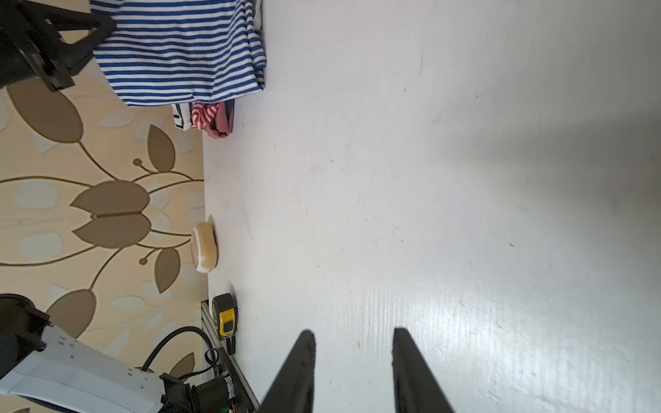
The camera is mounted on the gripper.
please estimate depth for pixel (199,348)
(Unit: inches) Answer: Approximately 34.0 inches.
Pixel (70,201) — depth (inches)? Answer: Somewhere near 25.6 inches.
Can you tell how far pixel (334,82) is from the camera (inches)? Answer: Estimated at 9.0 inches.
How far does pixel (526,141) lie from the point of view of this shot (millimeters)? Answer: Depth: 122 millimeters.
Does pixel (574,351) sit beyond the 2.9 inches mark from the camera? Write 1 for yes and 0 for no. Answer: 1
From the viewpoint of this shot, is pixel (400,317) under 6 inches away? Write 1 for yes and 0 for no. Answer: 0
